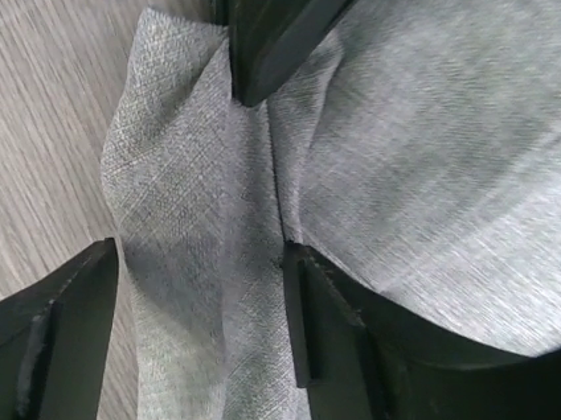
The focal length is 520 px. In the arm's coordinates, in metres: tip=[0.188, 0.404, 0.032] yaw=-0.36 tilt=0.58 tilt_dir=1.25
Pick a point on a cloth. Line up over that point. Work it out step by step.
Cloth: at (445, 148)
Spot straight below the gripper: (201, 256)
Offset right in the picture ≈ 0.073 m
Offset up in the picture ≈ 0.028 m
Picture right, in the arm's axes = (cos(yaw), sin(yaw)) = (cos(-0.36), sin(-0.36)) = (0.936, -0.352)
Picture up, in the arm's axes = (-sin(yaw), cos(yaw)) = (0.352, 0.936)
Move = offset right × picture right + offset up × picture up = 0.073 × (0.936, -0.352) + 0.028 × (0.352, 0.936) = (0.078, 0.001) m
Goal = tip + move = (0.188, 0.404) + (0.078, 0.001) = (0.266, 0.405) m
Length of the move = √(0.078² + 0.001²) = 0.078 m
Lined up before moving (within 0.02 m)? 0.078 ≥ 0.02, so no
